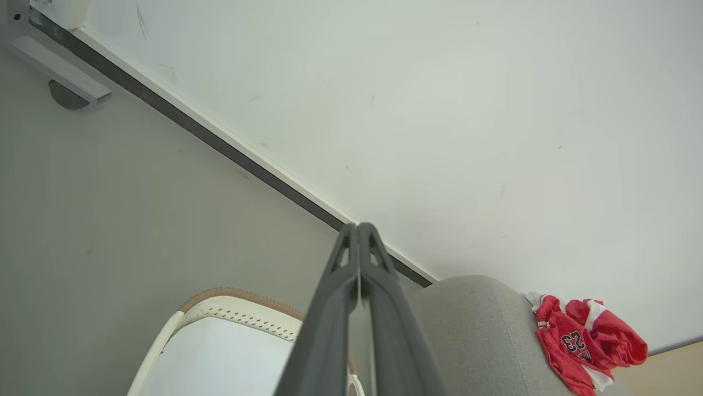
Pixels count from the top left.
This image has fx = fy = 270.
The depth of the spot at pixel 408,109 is 0.610 meters.
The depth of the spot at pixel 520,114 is 0.594 meters.
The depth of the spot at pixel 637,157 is 0.629 meters.
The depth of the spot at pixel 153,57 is 0.577 meters.
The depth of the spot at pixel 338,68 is 0.568 meters.
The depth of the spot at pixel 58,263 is 0.380 meters.
